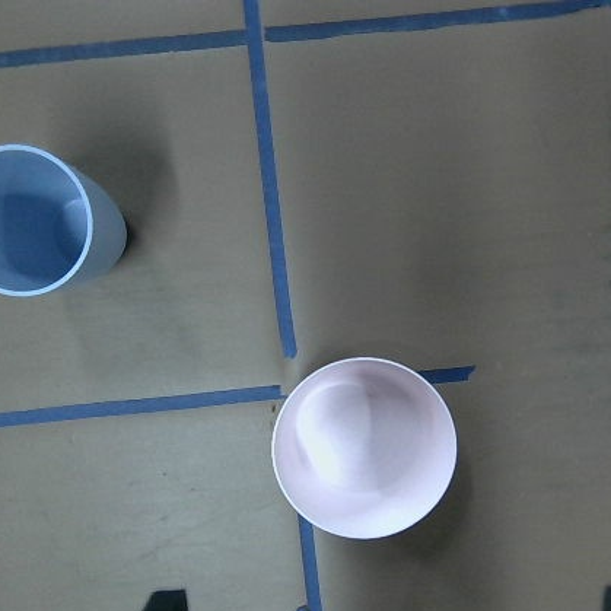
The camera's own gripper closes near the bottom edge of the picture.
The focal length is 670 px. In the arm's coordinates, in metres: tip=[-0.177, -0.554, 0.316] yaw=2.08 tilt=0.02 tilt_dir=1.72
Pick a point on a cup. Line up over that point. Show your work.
Cup: pixel (32, 229)
Spot straight below the gripper: (356, 385)
Error right in the picture ≈ -0.208 m
Error up in the picture ≈ 0.108 m
Picture right, in the arm's axes = (cos(yaw), sin(yaw)) = (cos(2.08), sin(2.08)) = (-0.487, 0.873)
Picture up, in the arm's axes = (-sin(yaw), cos(yaw)) = (-0.873, -0.487)
Move = error right × picture right + error up × picture up = -0.208 × (-0.487, 0.873) + 0.108 × (-0.873, -0.487) = (0.007, -0.234) m
Goal = tip + move = (-0.177, -0.554) + (0.007, -0.234) = (-0.170, -0.788) m
Distance to move = √(0.007² + (-0.234)²) = 0.234 m
Lined up to begin with (within 0.02 m)? 0.234 ≥ 0.02, so no
